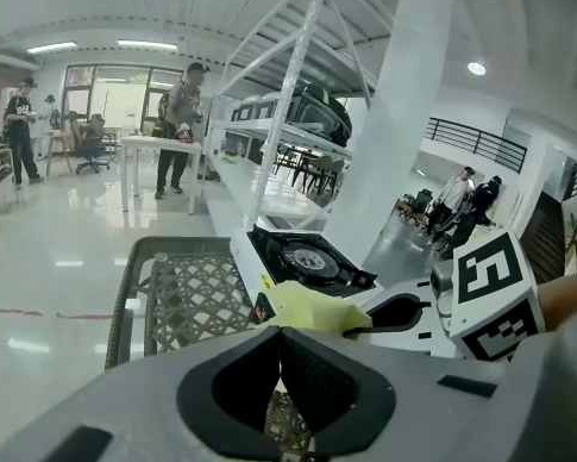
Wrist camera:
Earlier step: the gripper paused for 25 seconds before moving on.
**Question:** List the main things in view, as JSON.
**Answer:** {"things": ["gripper", "lattice basket", "portable gas stove", "yellow cloth", "metal shelf", "white table", "office chair", "people", "pillar", "black-and-white markers"]}

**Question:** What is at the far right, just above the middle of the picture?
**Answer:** It is a dark staircase.

**Question:** Tell me how far into the scene the spot at (365,89) sits, measured from the camera. Answer in centimeters.
**Answer:** 76.2

**Question:** Which one is farther, camera-wise: the spot at (420,111) or the point at (194,291)?
**Answer:** spot at (420,111)

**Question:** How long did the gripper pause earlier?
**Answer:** 25 seconds

**Question:** Please compare the spot at (374,142) and the spot at (421,287) and say which is nearer to the camera.
**Answer:** spot at (421,287)

**Question:** Camera-to-spot at (112,262) range, in centimeters?
**Answer:** 95.2

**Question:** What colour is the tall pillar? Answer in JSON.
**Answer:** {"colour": "white"}

